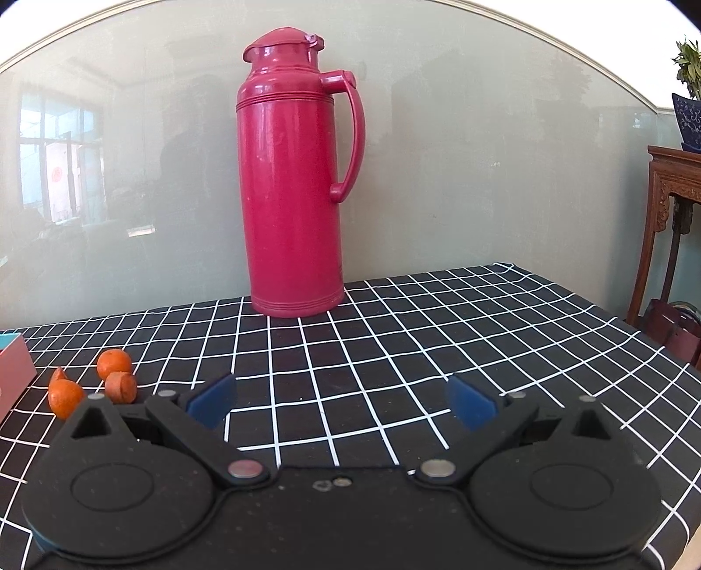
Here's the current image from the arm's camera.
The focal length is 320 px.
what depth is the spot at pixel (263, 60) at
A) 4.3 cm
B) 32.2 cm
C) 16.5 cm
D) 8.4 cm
B
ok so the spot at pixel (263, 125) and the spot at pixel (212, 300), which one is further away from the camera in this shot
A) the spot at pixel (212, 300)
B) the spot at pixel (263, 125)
A
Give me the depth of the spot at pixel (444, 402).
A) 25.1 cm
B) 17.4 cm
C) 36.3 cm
A
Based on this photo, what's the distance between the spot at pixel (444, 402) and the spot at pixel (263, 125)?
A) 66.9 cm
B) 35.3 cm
B
